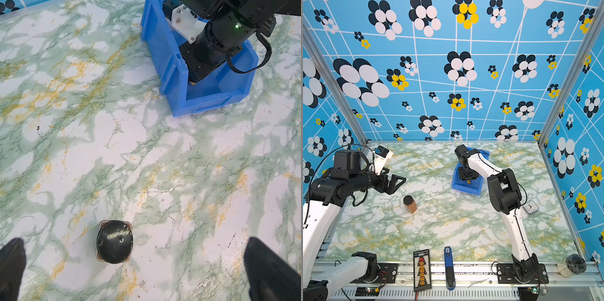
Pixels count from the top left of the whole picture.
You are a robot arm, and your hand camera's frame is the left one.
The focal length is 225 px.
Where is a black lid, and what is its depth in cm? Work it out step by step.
Position in the image: (114, 241)
Endpoints: (96, 241), (133, 241)
Apparent size = 133 - 96 = 37 px
True size ≈ 4.4 cm
Depth = focal length · true size / apparent size = 225 · 4.4 / 37 = 26.8 cm
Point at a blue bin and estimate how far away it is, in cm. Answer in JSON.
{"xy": [198, 101], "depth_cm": 41.8}
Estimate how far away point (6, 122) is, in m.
0.408
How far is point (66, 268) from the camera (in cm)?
33.7
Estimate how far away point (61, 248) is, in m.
0.346
